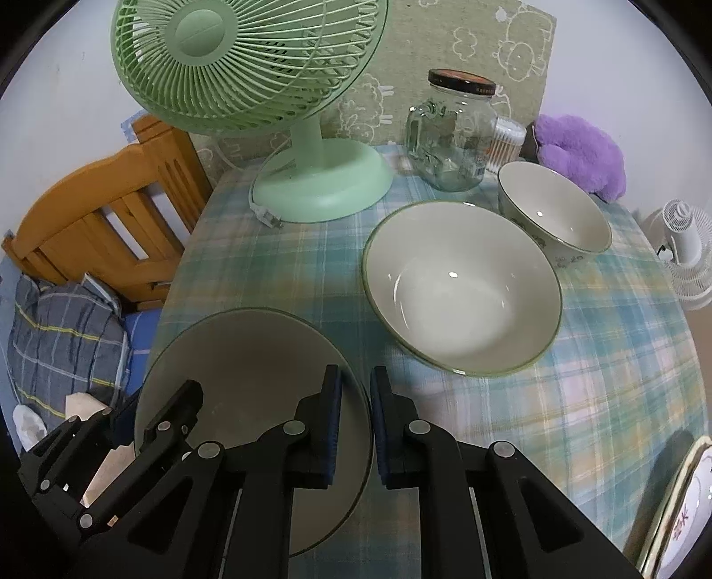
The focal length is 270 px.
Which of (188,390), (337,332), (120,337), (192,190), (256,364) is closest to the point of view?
(188,390)

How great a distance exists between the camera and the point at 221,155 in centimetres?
36.1

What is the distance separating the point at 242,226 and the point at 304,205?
2.89 inches

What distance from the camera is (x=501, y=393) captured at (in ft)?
0.562

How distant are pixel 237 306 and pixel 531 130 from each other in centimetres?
48.6

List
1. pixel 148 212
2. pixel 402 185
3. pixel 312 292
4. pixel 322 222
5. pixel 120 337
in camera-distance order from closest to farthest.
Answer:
pixel 312 292 → pixel 322 222 → pixel 402 185 → pixel 148 212 → pixel 120 337

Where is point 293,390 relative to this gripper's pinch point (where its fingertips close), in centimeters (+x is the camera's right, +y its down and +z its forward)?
(-3.5, 1.2, 1.7)

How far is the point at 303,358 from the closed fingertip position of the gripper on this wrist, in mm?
30

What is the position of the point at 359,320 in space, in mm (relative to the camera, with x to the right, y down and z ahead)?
(5, 12, 210)

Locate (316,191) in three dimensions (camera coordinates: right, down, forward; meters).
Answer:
(-0.039, -0.119, 0.270)

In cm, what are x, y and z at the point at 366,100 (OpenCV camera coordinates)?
(1.9, -28.4, 30.5)

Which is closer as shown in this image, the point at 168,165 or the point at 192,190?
the point at 168,165

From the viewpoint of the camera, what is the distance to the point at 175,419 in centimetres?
10.4

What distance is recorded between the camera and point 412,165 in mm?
324

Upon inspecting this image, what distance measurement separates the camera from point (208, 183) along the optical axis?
0.395 m

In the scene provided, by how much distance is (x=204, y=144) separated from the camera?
0.337 metres

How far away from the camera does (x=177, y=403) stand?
0.367ft

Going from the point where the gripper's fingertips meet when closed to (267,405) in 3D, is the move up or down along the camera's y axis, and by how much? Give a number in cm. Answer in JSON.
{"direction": "down", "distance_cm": 2.3}

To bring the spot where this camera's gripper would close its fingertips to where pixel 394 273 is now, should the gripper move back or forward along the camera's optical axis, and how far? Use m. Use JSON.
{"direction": "forward", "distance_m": 0.043}

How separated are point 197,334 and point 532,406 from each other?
0.230m

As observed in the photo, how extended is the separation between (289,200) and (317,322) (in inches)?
5.61

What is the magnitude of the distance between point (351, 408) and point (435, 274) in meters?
0.122

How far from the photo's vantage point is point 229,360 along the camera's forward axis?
14.7cm

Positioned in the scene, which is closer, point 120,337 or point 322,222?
point 322,222

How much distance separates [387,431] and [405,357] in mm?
115

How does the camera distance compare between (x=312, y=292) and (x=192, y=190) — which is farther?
(x=192, y=190)

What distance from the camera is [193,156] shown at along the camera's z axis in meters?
0.339
